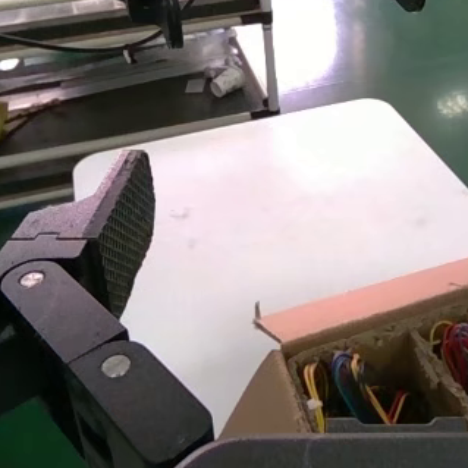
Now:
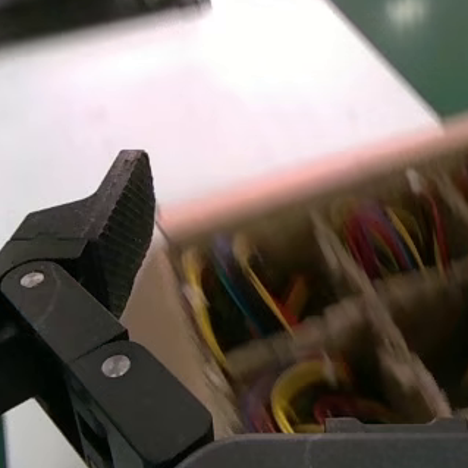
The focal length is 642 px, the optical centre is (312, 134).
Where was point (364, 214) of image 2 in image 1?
[460, 334]
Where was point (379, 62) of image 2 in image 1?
[447, 171]
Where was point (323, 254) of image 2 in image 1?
[425, 373]
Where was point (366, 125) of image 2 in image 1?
[436, 233]
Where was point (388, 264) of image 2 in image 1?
out of view
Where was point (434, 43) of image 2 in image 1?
out of view
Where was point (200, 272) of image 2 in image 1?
[320, 385]
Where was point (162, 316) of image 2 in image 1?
[289, 425]
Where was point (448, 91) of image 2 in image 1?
out of view
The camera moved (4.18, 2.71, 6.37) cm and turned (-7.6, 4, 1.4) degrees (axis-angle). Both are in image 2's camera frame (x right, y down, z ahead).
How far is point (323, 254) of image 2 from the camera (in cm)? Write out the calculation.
In image 1: (425, 373)
Lens distortion: small
Without the rotation = (425, 373) rotated by (7.6, -4, -1.4) degrees = (380, 276)
Shift in x = 380 − 323 = 57 px
Pixels from centre = 380 − 312 = 68 px
Depth = (focal length × move right − pixels from centre × move ahead) / shift = (642 × 4.18 − 68 × 6.37) / 57 = (2683.56 − 433.16) / 57 = 2250.4 / 57 = 39.5 cm
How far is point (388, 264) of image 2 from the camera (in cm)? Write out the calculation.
In image 1: out of view, so can't triangulate
Depth ≈ 39.5 cm
